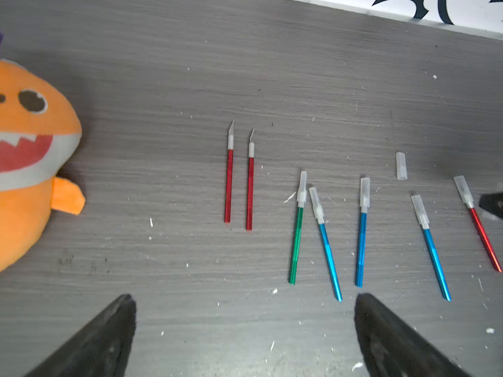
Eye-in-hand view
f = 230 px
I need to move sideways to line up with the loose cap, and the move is 9.8 in to the right.
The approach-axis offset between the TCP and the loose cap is 10.4 in.
